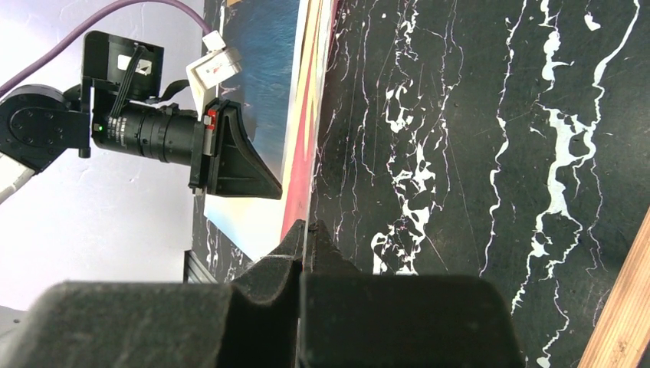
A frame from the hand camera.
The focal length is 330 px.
Seen from the camera, the point at column 291, row 216 lies at a depth of 407mm.
In camera coordinates, the point at column 434, row 50 has a depth of 261mm.
As for the point at column 631, row 242 and the point at column 528, row 146, the farther away is the point at column 528, row 146.
The real-world distance between the point at column 289, row 135 and the point at column 622, row 19 is approximately 322mm.
